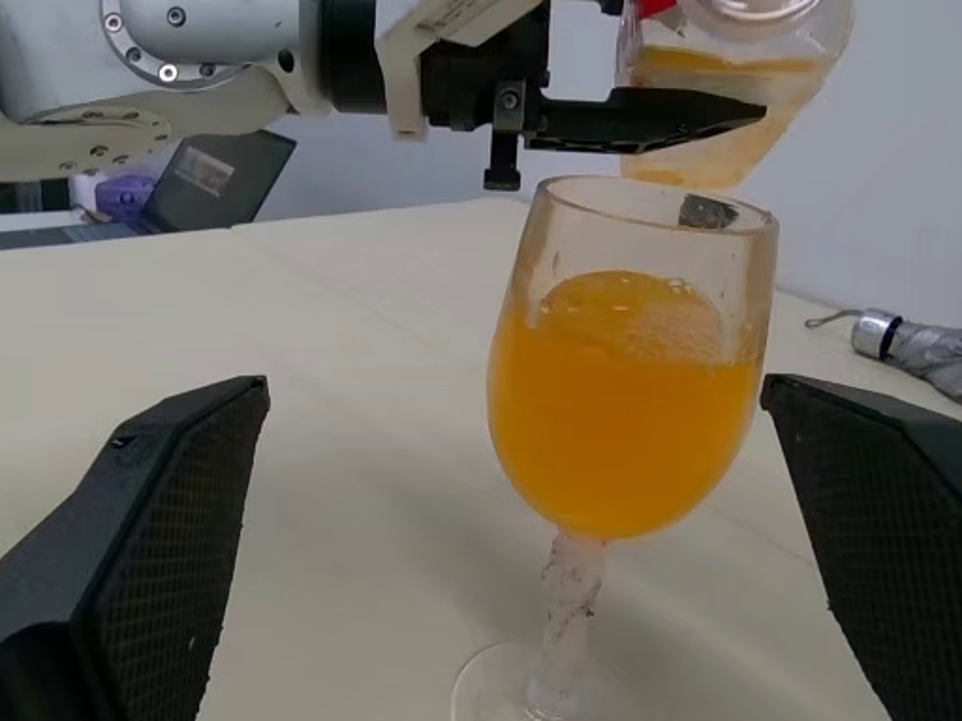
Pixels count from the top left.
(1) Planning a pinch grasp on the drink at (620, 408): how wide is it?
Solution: 6.4 centimeters
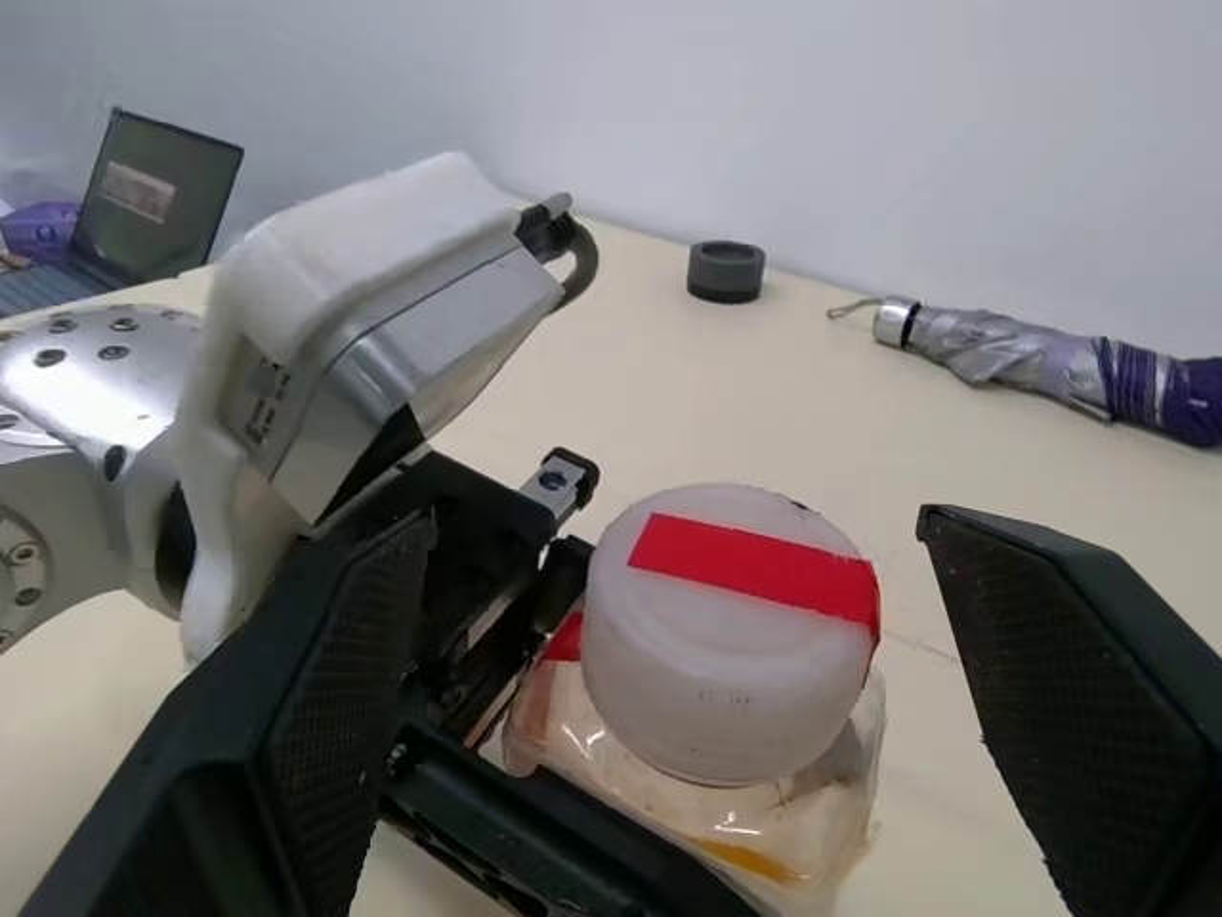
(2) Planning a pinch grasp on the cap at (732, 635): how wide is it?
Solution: 4.0 centimeters
